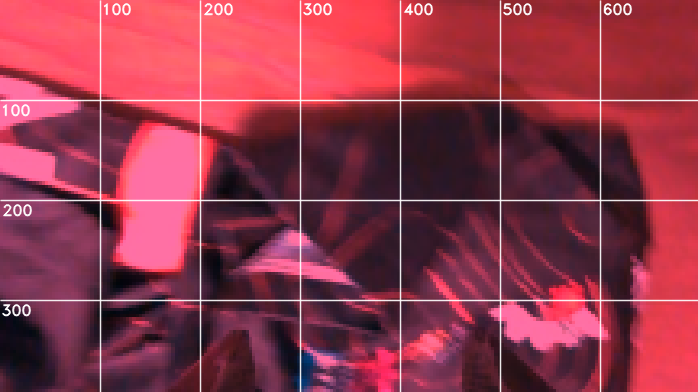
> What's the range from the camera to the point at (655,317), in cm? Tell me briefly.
Estimated at 21.1 cm.
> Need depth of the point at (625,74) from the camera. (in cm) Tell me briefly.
Maybe 19.7 cm.
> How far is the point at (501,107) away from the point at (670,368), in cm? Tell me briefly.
It comes to 14.2 cm.
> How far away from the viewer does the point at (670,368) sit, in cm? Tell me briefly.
Around 21.5 cm.
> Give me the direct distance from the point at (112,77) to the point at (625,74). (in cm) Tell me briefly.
It's about 21.1 cm.
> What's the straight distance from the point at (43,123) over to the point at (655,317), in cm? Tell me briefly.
roughly 26.7 cm
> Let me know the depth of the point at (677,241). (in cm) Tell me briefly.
20.7 cm or so.
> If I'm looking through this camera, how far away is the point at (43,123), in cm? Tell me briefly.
I'd estimate 18.3 cm.
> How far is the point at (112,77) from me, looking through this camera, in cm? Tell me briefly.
The camera is 19.5 cm from the point at (112,77).
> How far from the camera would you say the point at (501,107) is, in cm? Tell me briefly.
Depth: 19.6 cm.
